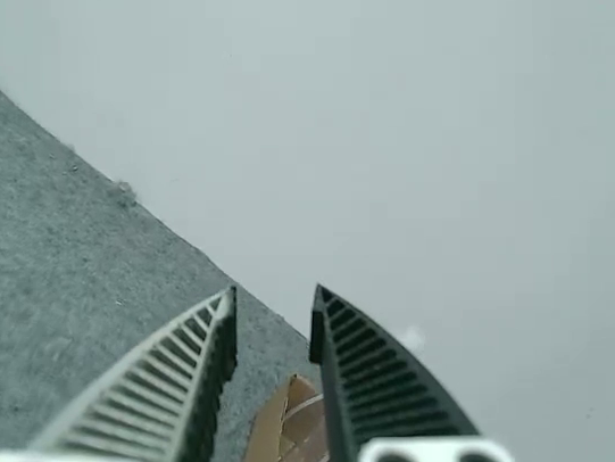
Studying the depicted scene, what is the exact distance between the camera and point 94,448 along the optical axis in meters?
0.077

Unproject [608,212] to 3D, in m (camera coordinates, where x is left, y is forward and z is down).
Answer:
(-0.267, 0.471, -0.017)

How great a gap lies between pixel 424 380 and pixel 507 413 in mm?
536

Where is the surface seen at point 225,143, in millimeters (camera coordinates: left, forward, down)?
(78, 487, -82)

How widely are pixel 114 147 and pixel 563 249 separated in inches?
17.02

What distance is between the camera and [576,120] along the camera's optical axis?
0.444 m

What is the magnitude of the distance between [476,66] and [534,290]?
8.63 inches

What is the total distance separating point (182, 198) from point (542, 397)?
423 millimetres

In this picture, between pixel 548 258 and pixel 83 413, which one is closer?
pixel 83 413

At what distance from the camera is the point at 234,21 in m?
0.446

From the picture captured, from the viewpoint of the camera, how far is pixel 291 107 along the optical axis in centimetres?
46.6

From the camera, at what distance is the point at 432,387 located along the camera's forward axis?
94mm

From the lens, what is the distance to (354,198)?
1.612 ft

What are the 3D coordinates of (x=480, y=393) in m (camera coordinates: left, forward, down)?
(-0.182, 0.560, 0.170)

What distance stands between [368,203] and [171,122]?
20.2 centimetres

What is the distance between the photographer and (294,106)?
0.466m

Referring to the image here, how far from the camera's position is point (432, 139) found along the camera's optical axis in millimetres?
461

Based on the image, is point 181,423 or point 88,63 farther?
point 88,63

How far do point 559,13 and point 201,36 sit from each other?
0.297m

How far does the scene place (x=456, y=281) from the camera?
51.0 centimetres

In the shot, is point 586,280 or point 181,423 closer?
point 181,423
